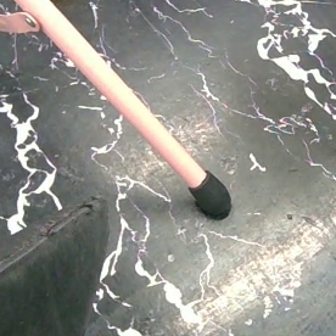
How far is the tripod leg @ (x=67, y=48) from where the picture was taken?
around 283 mm
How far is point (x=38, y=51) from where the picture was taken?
around 425 mm
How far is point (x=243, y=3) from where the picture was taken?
around 417 mm
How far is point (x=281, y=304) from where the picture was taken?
around 315 mm
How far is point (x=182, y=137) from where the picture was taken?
around 374 mm
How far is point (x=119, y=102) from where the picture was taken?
around 299 mm
